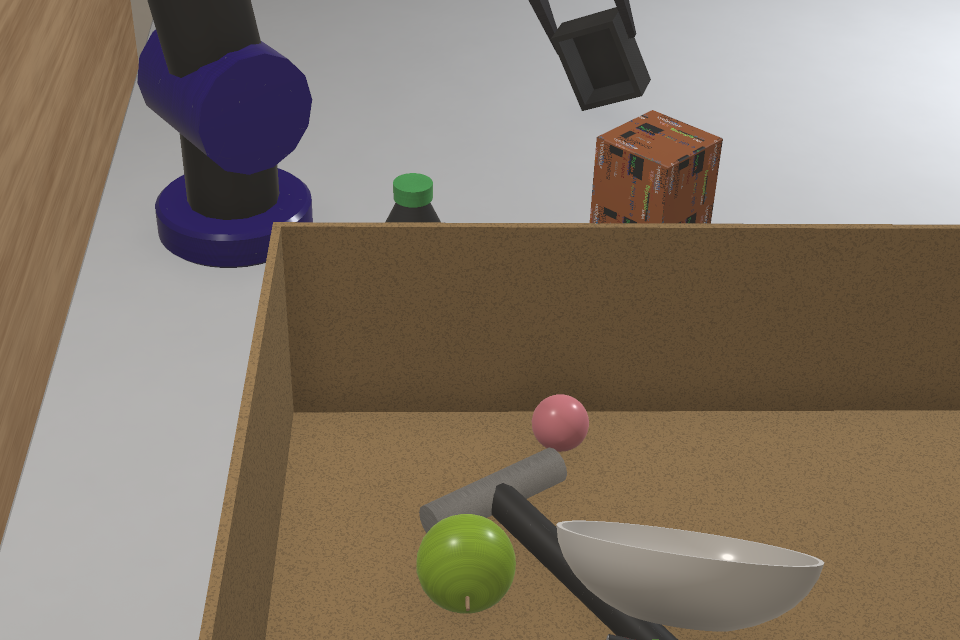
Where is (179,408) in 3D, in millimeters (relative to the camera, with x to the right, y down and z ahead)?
(-234, 69, 1037)

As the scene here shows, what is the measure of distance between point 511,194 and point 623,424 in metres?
0.373

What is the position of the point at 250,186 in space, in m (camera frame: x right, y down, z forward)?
(-0.206, -0.120, 1.195)

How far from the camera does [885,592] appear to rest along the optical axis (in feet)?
2.920

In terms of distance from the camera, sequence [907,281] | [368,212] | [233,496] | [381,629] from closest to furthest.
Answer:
[233,496] < [381,629] < [907,281] < [368,212]

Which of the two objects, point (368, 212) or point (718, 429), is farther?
point (368, 212)

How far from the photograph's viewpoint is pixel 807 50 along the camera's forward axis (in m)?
1.650

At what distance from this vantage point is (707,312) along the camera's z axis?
0.992 m

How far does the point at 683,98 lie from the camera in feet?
5.006

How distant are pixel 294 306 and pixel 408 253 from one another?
3.76 inches

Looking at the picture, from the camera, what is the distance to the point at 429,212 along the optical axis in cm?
100.8

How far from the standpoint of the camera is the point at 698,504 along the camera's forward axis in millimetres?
957

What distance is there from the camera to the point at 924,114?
1.507 meters

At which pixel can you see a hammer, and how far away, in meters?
(534, 529), 0.897 meters

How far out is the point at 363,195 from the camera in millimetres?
1321

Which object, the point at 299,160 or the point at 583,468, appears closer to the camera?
the point at 583,468

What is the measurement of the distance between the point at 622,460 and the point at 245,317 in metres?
0.357

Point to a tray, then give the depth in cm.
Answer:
[601, 59], 146.6 cm

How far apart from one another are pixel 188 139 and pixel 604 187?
1.217ft
